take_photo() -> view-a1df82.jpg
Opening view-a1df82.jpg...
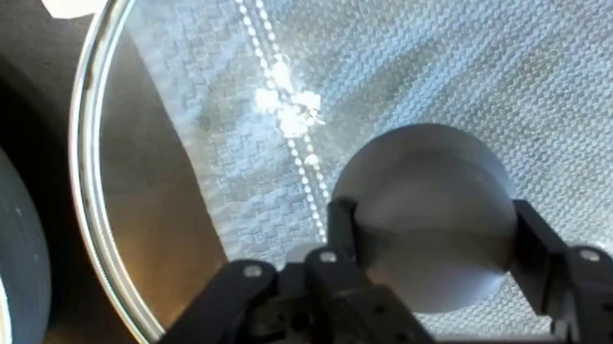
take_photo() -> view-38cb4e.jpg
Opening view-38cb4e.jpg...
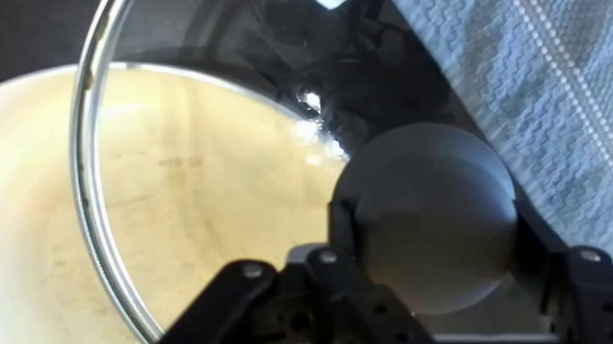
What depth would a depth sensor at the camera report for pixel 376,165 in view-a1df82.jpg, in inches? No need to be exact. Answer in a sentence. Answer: The depth is 6 in.
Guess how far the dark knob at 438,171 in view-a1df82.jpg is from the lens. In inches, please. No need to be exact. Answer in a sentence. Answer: The dark knob at 438,171 in view-a1df82.jpg sits about 6 in away.
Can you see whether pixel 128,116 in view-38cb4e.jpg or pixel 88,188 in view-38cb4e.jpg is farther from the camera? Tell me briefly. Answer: Pixel 128,116 in view-38cb4e.jpg, by depth.
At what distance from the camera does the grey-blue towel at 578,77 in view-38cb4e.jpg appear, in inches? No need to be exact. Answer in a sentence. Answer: The camera is 11 in from the grey-blue towel at 578,77 in view-38cb4e.jpg.
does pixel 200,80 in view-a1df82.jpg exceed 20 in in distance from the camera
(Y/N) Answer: N
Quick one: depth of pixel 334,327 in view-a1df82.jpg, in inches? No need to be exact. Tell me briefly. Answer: Roughly 4 in from the viewpoint.
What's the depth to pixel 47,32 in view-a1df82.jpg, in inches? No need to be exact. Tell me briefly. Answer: Maybe 10 in.
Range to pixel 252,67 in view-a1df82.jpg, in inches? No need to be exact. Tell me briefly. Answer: About 10 in from the camera.
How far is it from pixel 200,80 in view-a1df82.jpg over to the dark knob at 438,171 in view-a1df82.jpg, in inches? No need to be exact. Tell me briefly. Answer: ~6 in
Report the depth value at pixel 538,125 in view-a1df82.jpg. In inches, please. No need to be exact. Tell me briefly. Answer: Approximately 10 in.
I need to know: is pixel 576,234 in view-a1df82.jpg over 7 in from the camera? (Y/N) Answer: Y
